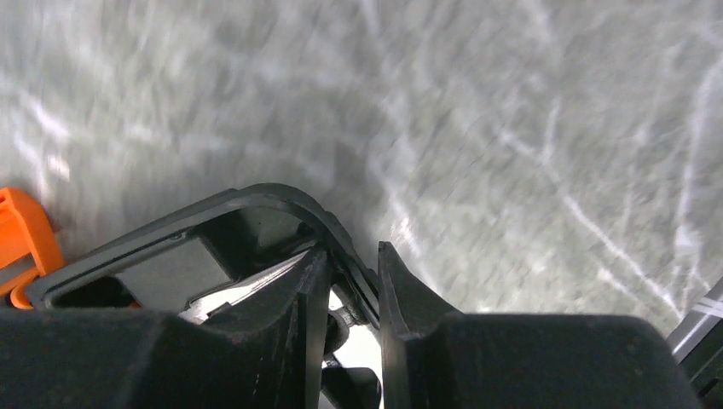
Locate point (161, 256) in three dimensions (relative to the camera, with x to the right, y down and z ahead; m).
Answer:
(-0.083, 0.022, 0.149)

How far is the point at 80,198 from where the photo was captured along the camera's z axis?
154mm

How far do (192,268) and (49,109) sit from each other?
81 mm

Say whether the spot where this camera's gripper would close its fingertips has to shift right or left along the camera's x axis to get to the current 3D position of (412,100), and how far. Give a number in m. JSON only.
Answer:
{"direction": "right", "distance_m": 0.024}

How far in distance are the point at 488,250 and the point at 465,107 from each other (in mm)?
71

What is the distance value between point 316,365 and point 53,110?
0.455ft

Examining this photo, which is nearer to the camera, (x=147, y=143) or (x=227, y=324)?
(x=227, y=324)

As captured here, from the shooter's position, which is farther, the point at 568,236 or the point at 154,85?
the point at 568,236

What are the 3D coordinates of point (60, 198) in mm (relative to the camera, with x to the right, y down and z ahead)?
(-128, -2, 153)

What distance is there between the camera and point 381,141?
0.515 feet

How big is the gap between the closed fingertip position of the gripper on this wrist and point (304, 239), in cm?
2.2

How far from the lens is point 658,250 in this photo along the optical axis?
191 millimetres

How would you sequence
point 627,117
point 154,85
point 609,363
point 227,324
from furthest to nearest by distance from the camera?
point 627,117 > point 154,85 > point 227,324 > point 609,363

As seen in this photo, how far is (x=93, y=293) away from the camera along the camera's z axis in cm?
14.9

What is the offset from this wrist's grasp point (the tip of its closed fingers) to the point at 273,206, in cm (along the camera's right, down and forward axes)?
(-3.3, -1.7, 0.1)

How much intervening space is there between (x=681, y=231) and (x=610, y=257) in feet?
0.126

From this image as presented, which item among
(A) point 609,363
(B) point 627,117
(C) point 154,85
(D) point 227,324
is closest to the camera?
(A) point 609,363

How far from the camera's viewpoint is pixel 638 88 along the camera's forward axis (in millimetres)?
160

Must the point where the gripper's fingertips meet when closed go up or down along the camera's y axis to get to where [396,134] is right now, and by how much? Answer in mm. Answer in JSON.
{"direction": "up", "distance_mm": 48}

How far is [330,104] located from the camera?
150 mm

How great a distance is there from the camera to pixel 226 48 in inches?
5.48

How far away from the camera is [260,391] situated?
6.1 centimetres

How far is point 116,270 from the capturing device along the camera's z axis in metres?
0.147

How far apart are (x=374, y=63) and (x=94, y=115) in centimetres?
11.2

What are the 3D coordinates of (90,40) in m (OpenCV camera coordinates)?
(-0.102, -0.059, 0.134)

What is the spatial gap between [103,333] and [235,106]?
128 mm
